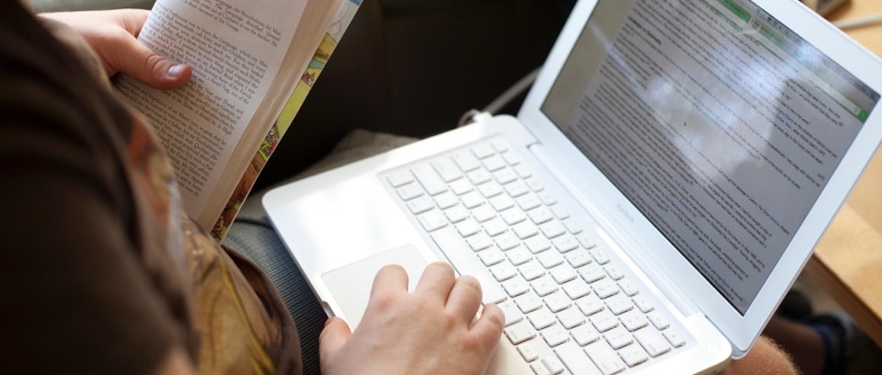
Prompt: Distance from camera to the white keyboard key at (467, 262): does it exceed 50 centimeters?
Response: Yes.

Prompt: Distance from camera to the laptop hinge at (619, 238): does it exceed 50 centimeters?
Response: Yes.

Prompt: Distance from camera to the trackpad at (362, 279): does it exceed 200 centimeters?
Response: No.

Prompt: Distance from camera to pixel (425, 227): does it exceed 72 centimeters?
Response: Yes.

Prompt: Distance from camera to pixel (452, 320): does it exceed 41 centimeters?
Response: Yes.

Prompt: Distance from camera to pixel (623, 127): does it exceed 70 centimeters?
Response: Yes.

